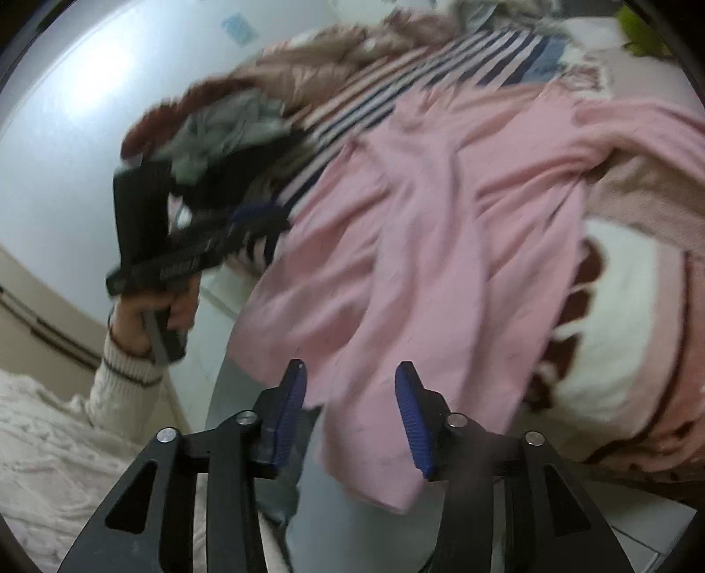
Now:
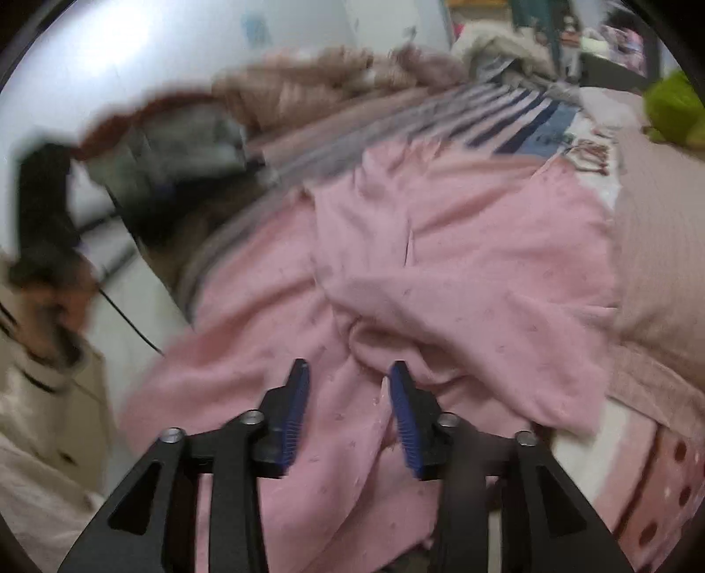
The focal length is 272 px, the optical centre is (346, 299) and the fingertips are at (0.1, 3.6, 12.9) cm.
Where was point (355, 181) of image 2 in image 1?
[393, 125]
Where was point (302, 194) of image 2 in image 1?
[353, 144]
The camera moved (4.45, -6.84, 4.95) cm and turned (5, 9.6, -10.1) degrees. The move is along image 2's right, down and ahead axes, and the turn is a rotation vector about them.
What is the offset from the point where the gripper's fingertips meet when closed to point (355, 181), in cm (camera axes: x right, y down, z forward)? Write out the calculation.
Same point in image 1: (393, 125)
Lens distortion: too large to triangulate
Depth by eye ≈ 31.1 cm
Right of the camera ≈ 1.1 cm
Down from the camera ≈ -14.4 cm
From the fingertips = (right, down, depth) - fingertips = (1.1, -14.4, 31.1) - (0.1, 3.6, 12.9) = (1.0, -18.0, 18.2) cm
Is that point where the fingertips would close? no
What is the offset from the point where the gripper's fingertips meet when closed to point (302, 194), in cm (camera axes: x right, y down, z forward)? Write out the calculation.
Same point in image 1: (353, 144)
Lens distortion: too large to triangulate
Depth by eye ≈ 32.4 cm
Right of the camera ≈ -5.7 cm
Down from the camera ≈ -13.3 cm
From the fingertips = (right, down, depth) - fingertips = (-5.7, -13.3, 32.4) - (0.1, 3.6, 12.9) = (-5.8, -16.9, 19.5) cm
Is that point where the fingertips would close? no
